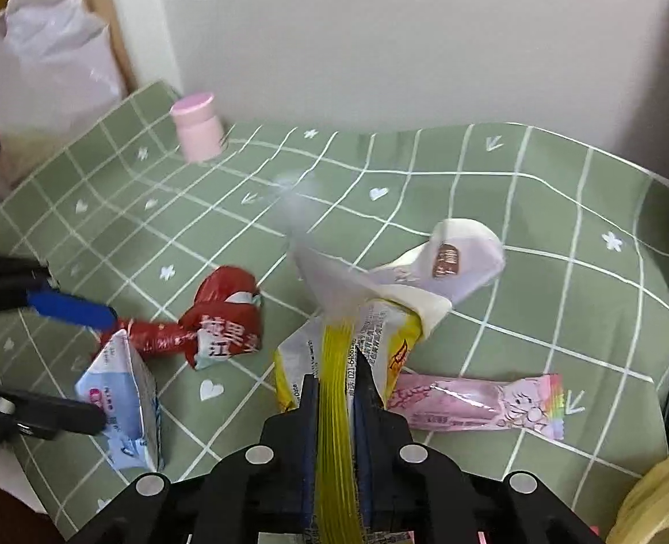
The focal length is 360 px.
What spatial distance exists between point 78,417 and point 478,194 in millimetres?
257

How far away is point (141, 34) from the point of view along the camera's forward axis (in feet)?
1.08

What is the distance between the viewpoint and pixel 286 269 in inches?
9.82

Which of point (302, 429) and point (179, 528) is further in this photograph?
point (302, 429)

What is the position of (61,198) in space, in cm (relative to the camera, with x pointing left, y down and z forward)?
(30.8, -8.9, 31.4)

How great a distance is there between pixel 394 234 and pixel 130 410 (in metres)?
0.21

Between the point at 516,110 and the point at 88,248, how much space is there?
1.289 feet

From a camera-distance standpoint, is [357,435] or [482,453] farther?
[482,453]

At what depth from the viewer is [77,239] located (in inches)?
11.65

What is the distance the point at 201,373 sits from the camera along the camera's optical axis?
0.20 meters

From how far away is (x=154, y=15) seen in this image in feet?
1.06

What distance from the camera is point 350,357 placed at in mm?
118

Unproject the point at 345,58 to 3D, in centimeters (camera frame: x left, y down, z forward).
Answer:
(-1.0, -19.2, 28.1)

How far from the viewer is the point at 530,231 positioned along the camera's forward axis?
0.19 m

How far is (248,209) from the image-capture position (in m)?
0.30

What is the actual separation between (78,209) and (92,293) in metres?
0.14

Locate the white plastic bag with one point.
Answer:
(4,55)

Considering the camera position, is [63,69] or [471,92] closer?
[471,92]
